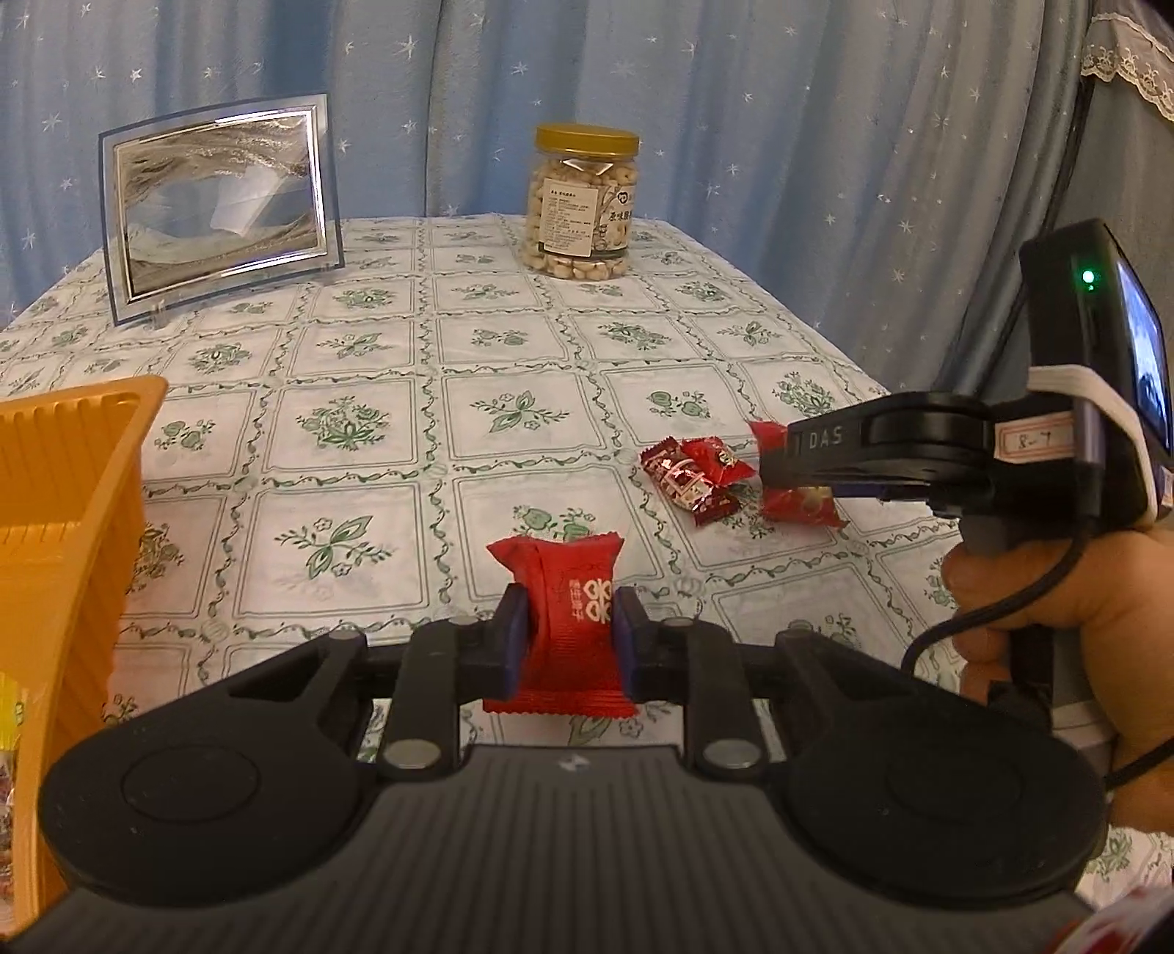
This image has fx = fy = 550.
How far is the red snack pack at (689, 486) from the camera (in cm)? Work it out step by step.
Physical size ~ 5.1 cm
Endpoints: (650, 448), (721, 517)
Size in pixels = sqrt((721 - 650)**2 + (517 - 448)**2) = 99 px
Depth = focal length * physical size / size in pixels = 550 * 5.1 / 99 = 28.3 cm
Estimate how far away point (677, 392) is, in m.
0.35
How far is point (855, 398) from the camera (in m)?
0.38
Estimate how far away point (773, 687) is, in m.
0.09
